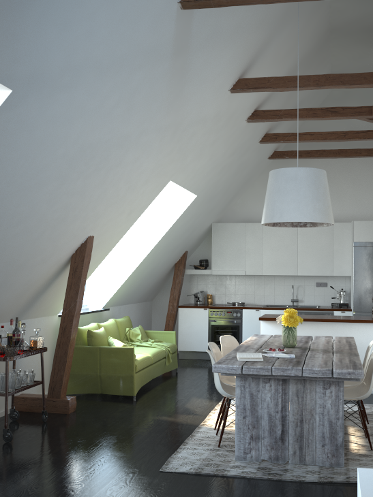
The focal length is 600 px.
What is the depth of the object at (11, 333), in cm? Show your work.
Edge pixels: (10, 319), (9, 345)
True size: about 26.3 cm
Size in pixels = sqrt((10 - 9)^2 + (345 - 319)^2) = 26 px
Depth = focal length * true size / size in pixels = 600 * 26.3 / 26 = 606.9 cm
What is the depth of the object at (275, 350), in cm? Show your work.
Edge pixels: (262, 351), (284, 349)
True size: about 19.5 cm
Size in pixels = sqrt((284 - 262)^2 + (351 - 349)^2) = 22 px
Depth = focal length * true size / size in pixels = 600 * 19.5 / 22 = 531.8 cm
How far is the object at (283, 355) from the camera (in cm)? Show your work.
Edge pixels: (273, 355), (295, 356)
True size: about 18.6 cm
Size in pixels = sqrt((295 - 273)^2 + (356 - 355)^2) = 22 px
Depth = focal length * true size / size in pixels = 600 * 18.6 / 22 = 507.3 cm
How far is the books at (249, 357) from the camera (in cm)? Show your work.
Edge pixels: (236, 356), (262, 356)
True size: about 21.4 cm
Size in pixels = 262 - 236 = 26 px
Depth = focal length * true size / size in pixels = 600 * 21.4 / 26 = 493.8 cm
